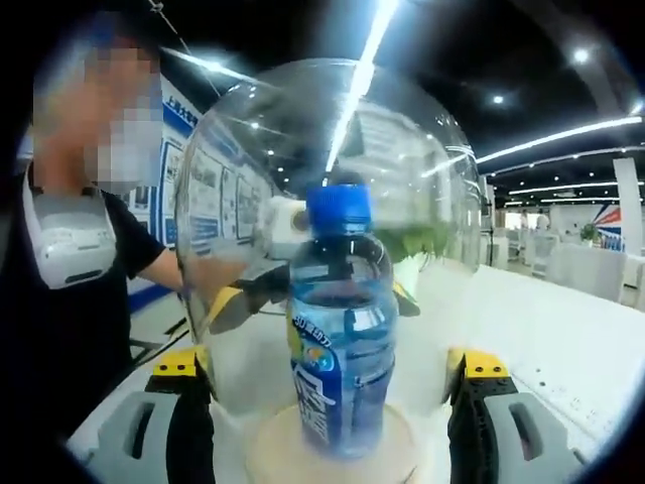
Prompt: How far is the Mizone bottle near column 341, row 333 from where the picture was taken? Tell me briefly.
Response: 9.4 centimeters from the camera.

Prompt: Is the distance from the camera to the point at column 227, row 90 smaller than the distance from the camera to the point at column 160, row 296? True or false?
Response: false

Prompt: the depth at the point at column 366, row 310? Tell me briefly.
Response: About 9.8 centimeters from the camera.

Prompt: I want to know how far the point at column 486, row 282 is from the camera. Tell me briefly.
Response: 64.1 centimeters, roughly.

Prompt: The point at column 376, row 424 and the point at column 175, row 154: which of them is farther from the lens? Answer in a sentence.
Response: The point at column 175, row 154 is more distant.

